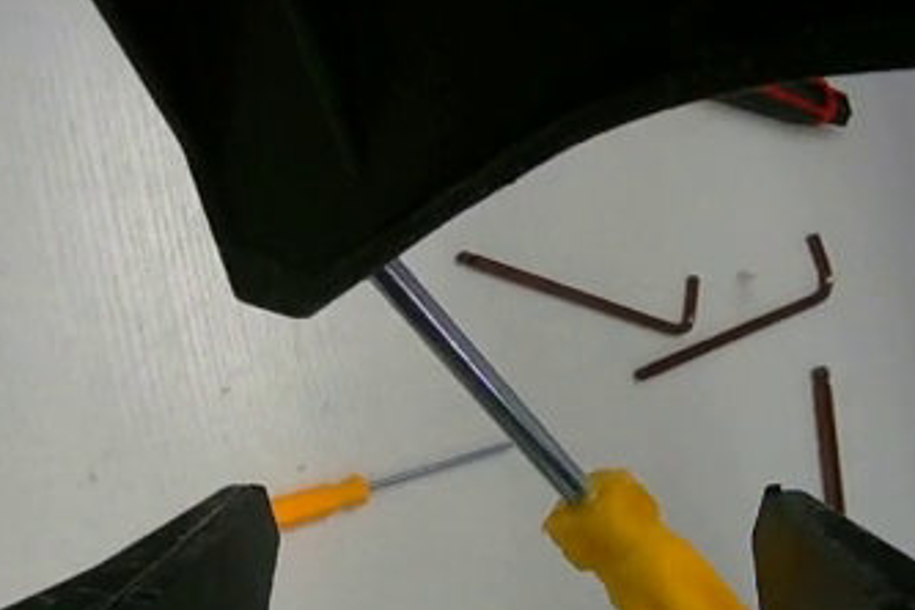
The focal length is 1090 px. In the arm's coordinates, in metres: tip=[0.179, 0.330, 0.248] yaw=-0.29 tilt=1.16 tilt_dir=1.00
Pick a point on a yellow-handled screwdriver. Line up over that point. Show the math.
Yellow-handled screwdriver: at (671, 597)
Going straight down, the gripper lands at: (115, 567)
Offset right in the picture ≈ 0.029 m
Offset up in the picture ≈ -0.011 m
Picture right, in the arm's axes = (cos(yaw), sin(yaw)) = (cos(-0.29), sin(-0.29)) = (0.958, -0.286)
Picture up, in the arm's axes = (-sin(yaw), cos(yaw)) = (0.286, 0.958)
Move = offset right × picture right + offset up × picture up = 0.029 × (0.958, -0.286) + (-0.011) × (0.286, 0.958) = (0.025, -0.019) m
Target = tip + move = (0.179, 0.330) + (0.025, -0.019) = (0.204, 0.311) m
Distance to move = √(0.025² + (-0.019)²) = 0.031 m
Lined up already (within 0.02 m)? 0.031 ≥ 0.02, so no
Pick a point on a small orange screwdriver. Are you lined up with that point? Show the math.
Small orange screwdriver: at (317, 501)
Going straight down, the gripper lands at: (115, 567)
Offset right in the picture ≈ 0.067 m
Offset up in the picture ≈ 0.025 m
Picture right, in the arm's axes = (cos(yaw), sin(yaw)) = (cos(-0.29), sin(-0.29)) = (0.958, -0.286)
Picture up, in the arm's axes = (-sin(yaw), cos(yaw)) = (0.286, 0.958)
Move = offset right × picture right + offset up × picture up = 0.067 × (0.958, -0.286) + 0.025 × (0.286, 0.958) = (0.071, 0.005) m
Target = tip + move = (0.179, 0.330) + (0.071, 0.005) = (0.250, 0.335) m
Distance to move = √(0.071² + 0.005²) = 0.071 m
Lined up (within 0.02 m)? 0.071 ≥ 0.02, so no
